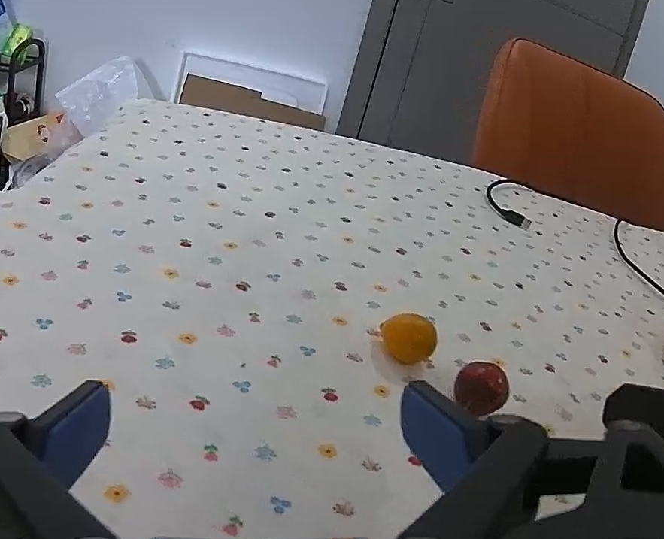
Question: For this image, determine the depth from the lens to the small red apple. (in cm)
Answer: 24.0

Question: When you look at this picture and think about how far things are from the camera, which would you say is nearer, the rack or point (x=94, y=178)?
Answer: point (x=94, y=178)

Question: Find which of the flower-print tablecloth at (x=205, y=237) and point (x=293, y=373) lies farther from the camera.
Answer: flower-print tablecloth at (x=205, y=237)

